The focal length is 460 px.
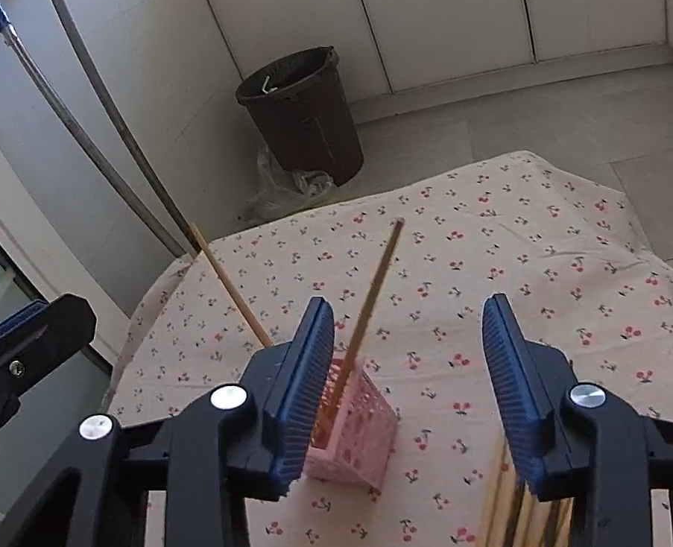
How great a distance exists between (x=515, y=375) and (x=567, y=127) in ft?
3.502

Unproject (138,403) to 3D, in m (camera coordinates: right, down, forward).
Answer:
(-0.237, 0.159, 0.494)

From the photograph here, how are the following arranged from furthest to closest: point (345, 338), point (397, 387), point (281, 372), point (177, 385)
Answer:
point (177, 385) → point (345, 338) → point (397, 387) → point (281, 372)

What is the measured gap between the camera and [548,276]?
393 millimetres

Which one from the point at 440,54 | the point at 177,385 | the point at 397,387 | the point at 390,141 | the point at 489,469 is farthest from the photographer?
the point at 390,141

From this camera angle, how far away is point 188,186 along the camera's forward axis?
96.6 centimetres

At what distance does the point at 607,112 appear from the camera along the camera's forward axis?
0.932 metres

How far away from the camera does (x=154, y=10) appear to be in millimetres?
853

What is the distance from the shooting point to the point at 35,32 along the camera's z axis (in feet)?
1.821

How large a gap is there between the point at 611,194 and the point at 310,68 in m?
0.860

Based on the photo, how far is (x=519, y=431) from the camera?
0.260ft

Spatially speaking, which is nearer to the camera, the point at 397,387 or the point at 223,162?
the point at 397,387

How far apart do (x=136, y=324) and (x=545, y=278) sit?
53.1 cm

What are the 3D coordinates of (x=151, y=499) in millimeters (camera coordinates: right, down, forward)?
(-191, 231, 395)

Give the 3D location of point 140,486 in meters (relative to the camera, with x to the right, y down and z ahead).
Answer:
(-0.039, 0.042, 0.076)

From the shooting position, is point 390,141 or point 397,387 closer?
point 397,387

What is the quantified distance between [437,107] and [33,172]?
1029 millimetres

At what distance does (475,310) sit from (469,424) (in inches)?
4.31

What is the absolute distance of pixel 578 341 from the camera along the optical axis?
34.8cm

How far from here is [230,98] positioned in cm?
114.7

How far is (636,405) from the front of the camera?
0.946 feet

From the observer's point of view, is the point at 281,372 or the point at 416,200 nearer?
the point at 281,372

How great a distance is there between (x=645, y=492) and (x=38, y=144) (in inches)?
30.17
